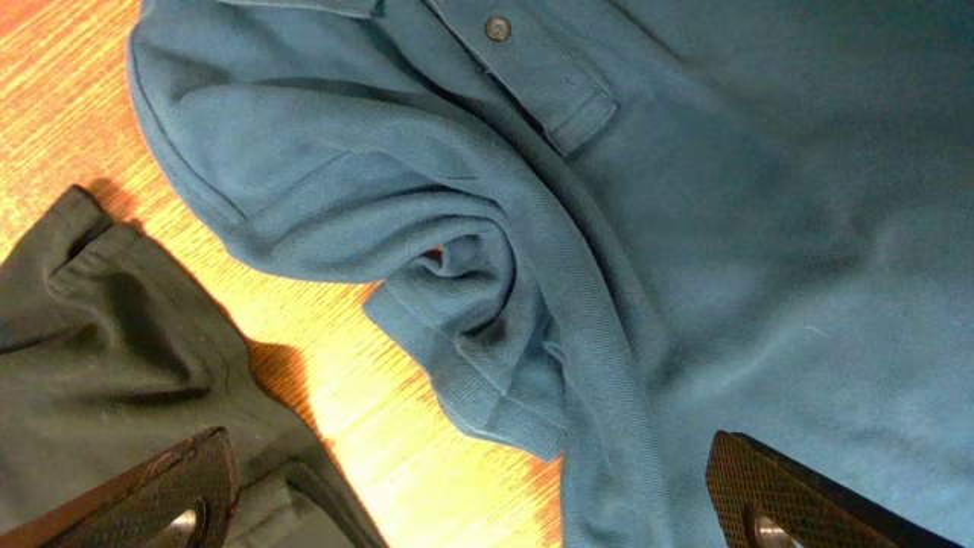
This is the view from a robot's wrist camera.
Which side of the photo is the black cloth seen at (x=127, y=358) on, right or left? Left
If the photo were flipped vertically, which side would the black cloth seen at (x=127, y=358) be on, left or right? Left
